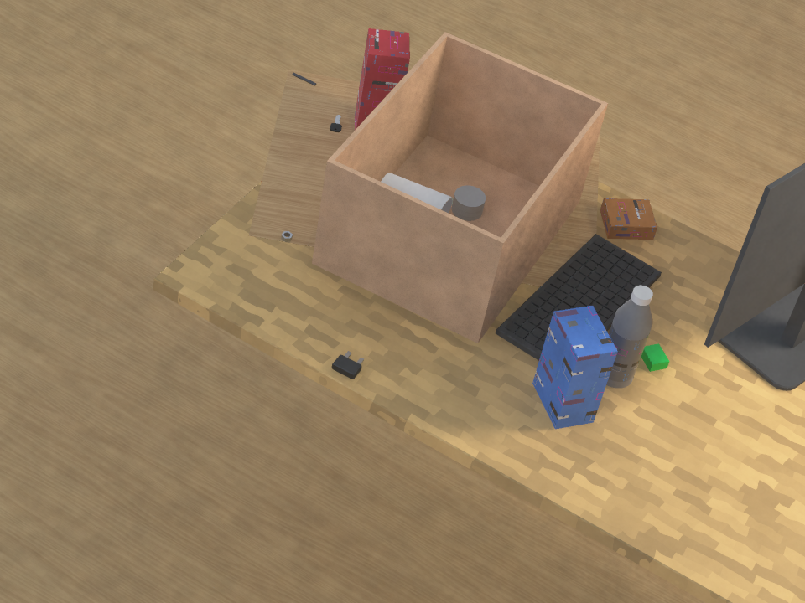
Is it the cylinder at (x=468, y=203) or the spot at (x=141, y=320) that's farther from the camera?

the spot at (x=141, y=320)

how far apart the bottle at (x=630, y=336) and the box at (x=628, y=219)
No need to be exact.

37cm

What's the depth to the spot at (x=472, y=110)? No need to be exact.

299cm

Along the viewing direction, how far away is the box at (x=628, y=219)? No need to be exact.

296cm

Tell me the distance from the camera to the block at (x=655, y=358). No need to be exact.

276cm

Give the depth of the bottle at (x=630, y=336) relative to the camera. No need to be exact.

264cm

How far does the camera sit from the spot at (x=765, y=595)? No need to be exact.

249cm

